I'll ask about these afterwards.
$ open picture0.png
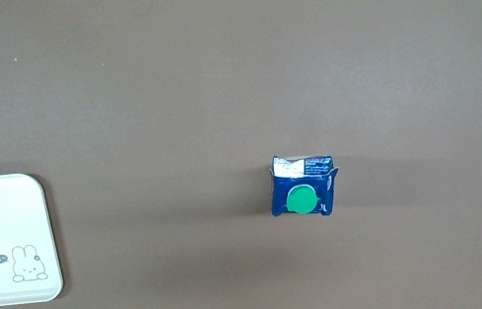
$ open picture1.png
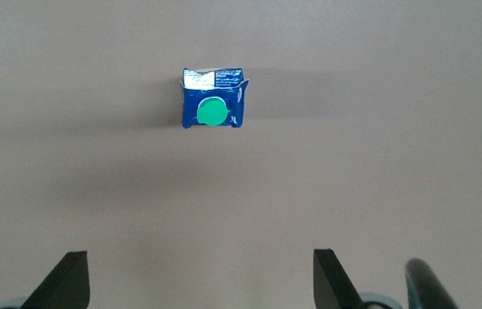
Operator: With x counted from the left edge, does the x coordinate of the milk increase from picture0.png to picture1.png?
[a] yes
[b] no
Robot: b
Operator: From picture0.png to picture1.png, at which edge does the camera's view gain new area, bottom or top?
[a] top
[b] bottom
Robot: b
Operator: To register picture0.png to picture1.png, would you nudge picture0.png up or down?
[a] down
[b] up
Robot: b
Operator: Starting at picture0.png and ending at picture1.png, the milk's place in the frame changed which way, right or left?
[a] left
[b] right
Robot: a
